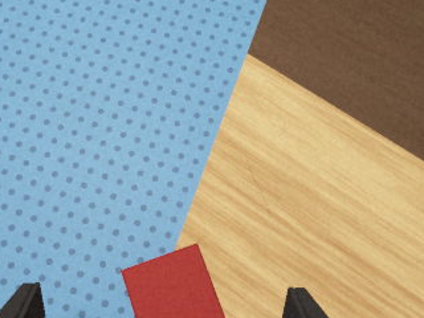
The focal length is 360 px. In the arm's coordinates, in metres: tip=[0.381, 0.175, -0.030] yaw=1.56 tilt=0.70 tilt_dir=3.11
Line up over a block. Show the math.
Block: pixel (172, 298)
Spot straight below the gripper: (162, 296)
Gap right in the picture ≈ 0.005 m
Gap up in the picture ≈ -0.001 m
Picture right, in the arm's axes = (cos(yaw), sin(yaw)) = (cos(1.56), sin(1.56)) = (0.011, 1.000)
Picture up, in the arm's axes = (-sin(yaw), cos(yaw)) = (-1.000, 0.011)
Move = gap right × picture right + gap up × picture up = 0.005 × (0.011, 1.000) + (-0.001) × (-1.000, 0.011) = (0.001, 0.005) m
New position = tip + move = (0.381, 0.175) + (0.001, 0.005) = (0.382, 0.180) m
Distance to move = √(0.001² + 0.005²) = 0.005 m
Lined up already (within 0.02 m)? 0.005 < 0.02, so yes
